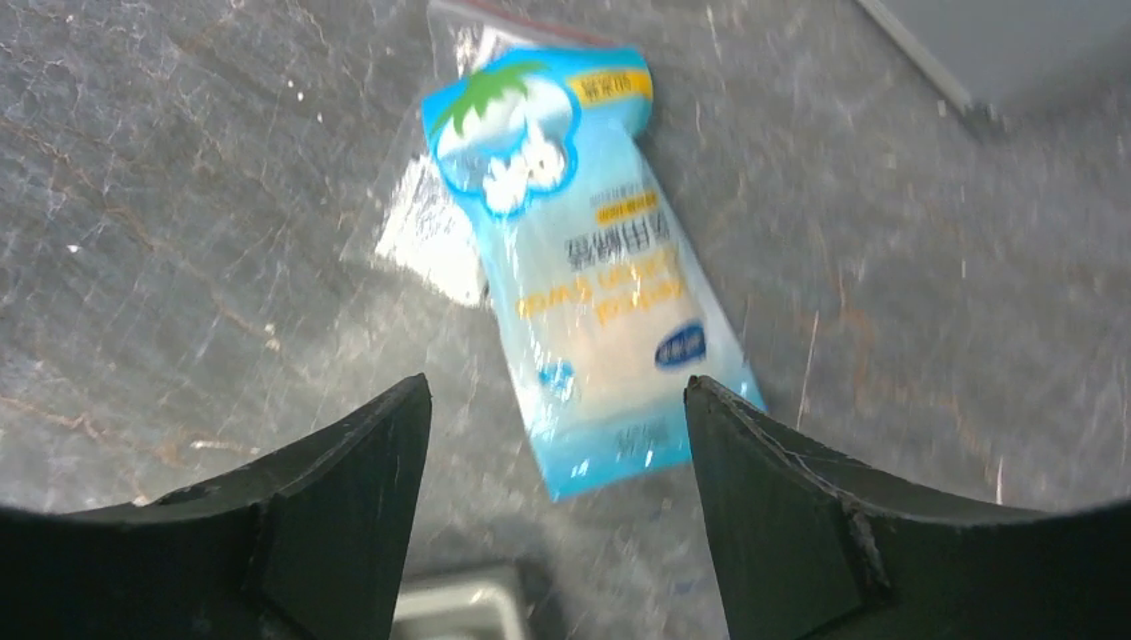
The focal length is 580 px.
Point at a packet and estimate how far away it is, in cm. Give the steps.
Position in the image: (614, 327)
Opposite edges: (517, 48), (662, 466)
Size in pixels = √((662 − 517)² + (466 − 48)²) = 442 px
Real size ≈ 17.5 cm
Depth = focal length × real size ÷ size in pixels = 580 × 17.5 ÷ 442 = 23.0 cm
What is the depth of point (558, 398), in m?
0.230
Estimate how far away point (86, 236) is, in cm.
26.9
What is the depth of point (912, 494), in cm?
7.6
